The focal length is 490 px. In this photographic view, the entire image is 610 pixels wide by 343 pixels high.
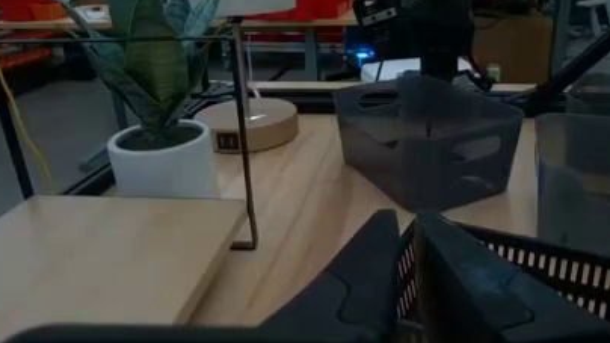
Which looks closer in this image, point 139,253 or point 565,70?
point 139,253

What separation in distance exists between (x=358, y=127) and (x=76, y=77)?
4.27 metres

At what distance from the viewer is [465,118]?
20.26 inches

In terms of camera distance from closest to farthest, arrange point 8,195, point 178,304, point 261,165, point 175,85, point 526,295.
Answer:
1. point 526,295
2. point 178,304
3. point 175,85
4. point 261,165
5. point 8,195

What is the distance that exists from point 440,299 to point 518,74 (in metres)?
2.54

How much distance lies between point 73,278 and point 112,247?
3.9cm

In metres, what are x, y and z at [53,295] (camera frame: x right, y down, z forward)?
(-0.163, 0.081, 0.347)

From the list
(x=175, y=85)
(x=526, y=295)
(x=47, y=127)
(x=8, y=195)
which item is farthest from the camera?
(x=47, y=127)

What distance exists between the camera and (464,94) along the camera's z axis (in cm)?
51.2

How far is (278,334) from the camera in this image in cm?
3.7

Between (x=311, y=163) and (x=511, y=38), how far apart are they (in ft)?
6.87

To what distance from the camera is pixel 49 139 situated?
3081 mm

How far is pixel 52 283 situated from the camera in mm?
359

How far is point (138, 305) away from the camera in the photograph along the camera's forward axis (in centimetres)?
32.7

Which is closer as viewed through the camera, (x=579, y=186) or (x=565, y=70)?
(x=579, y=186)

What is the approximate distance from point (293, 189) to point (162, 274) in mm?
208

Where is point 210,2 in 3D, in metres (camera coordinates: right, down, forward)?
(-0.084, -0.153, 0.448)

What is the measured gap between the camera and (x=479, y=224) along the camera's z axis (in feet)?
1.44

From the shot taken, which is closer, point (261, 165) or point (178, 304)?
point (178, 304)

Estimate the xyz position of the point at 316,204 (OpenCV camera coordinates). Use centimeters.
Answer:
(1.3, 3.3, 50.1)

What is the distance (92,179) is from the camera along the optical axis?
1.837 feet

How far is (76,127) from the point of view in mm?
3244

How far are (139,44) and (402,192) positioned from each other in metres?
0.27
